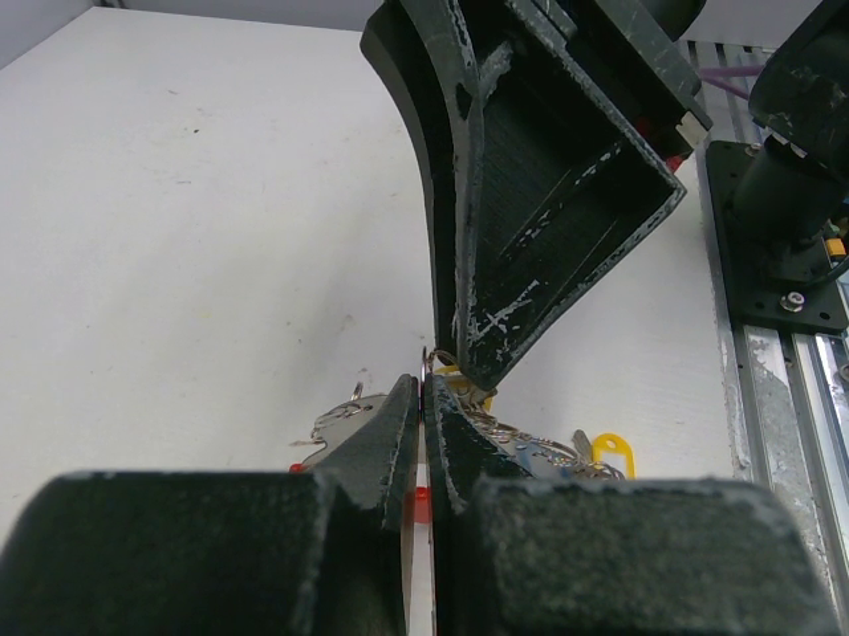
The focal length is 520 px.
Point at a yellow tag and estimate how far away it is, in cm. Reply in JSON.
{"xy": [608, 444], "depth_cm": 28.6}
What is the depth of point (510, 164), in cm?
14.7
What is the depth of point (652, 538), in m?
0.032
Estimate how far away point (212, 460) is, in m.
0.285
